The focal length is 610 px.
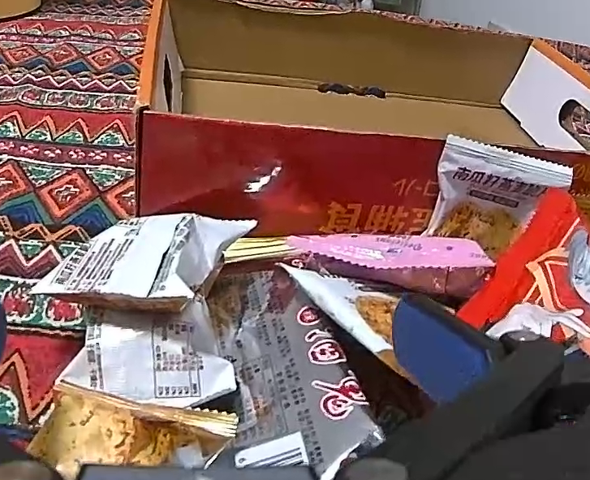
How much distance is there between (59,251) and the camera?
26.7 centimetres

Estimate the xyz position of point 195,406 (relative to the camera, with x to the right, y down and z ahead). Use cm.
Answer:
(-3.1, 5.6, 19.4)

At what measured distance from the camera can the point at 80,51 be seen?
0.473 m

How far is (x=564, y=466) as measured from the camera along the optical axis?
6.4 centimetres

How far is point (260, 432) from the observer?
0.192 m

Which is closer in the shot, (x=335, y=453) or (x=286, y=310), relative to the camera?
(x=335, y=453)

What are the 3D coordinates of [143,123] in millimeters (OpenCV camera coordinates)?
(-63, -48, 244)

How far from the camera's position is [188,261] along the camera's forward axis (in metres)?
0.217

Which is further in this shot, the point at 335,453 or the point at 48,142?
the point at 48,142

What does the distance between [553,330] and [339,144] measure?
0.414 ft

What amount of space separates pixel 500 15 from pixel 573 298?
5.342 feet

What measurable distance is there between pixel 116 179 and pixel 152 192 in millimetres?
73

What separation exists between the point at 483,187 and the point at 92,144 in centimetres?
22.9

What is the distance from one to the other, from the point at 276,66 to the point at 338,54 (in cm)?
5.2

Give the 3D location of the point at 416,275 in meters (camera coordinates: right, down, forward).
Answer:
(0.044, 0.013, 0.215)

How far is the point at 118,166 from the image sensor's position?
33.6cm

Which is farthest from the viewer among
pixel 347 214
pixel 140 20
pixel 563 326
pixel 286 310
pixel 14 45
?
pixel 140 20

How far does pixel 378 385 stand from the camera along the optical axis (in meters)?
0.205

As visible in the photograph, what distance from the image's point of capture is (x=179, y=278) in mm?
199

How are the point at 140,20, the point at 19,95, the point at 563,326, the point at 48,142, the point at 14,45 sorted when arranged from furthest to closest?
the point at 140,20 > the point at 14,45 > the point at 19,95 > the point at 48,142 > the point at 563,326

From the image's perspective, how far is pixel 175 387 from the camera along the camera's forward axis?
0.199 meters

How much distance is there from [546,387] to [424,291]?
13.1 cm

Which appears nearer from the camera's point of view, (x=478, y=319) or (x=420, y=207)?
(x=478, y=319)
